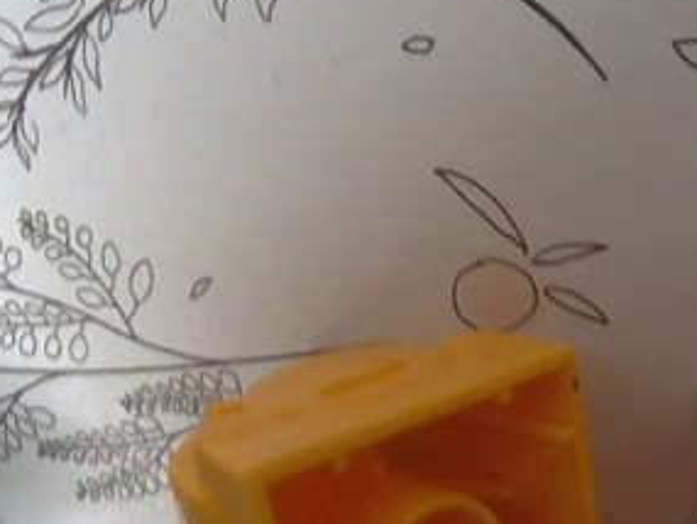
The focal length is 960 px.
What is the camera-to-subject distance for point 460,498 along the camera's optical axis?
0.076 metres

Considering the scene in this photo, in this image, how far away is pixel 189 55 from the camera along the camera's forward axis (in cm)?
10.0

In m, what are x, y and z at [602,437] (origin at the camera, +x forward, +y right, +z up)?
(0.098, 0.027, -0.018)

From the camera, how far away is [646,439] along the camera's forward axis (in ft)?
0.317

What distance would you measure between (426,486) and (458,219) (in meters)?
0.030

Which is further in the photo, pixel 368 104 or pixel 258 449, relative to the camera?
pixel 368 104

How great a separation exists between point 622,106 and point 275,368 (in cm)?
4.5

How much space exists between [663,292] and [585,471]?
0.022 metres

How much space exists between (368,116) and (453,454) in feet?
0.114

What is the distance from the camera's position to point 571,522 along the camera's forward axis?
0.083 metres

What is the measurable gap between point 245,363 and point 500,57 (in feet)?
0.136

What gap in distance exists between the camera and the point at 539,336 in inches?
3.82

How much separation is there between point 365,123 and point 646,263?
31 mm

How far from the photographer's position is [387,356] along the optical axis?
3.74 inches

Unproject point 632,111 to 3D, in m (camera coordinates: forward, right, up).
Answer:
(0.091, 0.027, 0.014)

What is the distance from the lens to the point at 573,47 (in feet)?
0.299

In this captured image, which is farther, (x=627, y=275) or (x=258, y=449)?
(x=627, y=275)

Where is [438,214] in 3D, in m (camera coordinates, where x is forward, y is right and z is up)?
(0.097, 0.009, 0.005)

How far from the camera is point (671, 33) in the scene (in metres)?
0.089

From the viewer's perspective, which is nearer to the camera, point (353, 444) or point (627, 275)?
point (353, 444)

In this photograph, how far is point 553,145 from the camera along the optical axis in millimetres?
93
